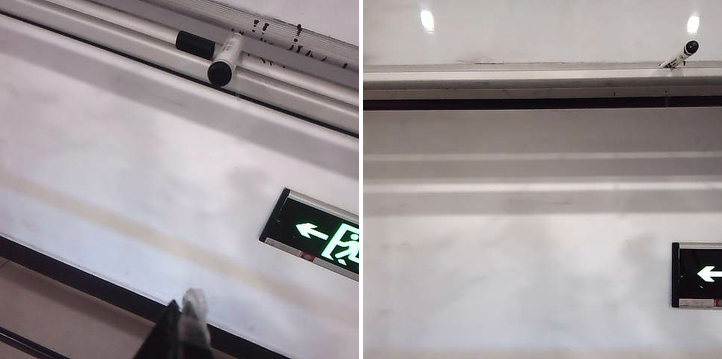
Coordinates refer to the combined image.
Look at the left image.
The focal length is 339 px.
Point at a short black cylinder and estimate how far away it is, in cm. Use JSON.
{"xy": [195, 44], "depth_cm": 28.9}
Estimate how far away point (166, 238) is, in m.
0.742
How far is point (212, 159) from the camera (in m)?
0.579
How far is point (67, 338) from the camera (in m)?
1.054
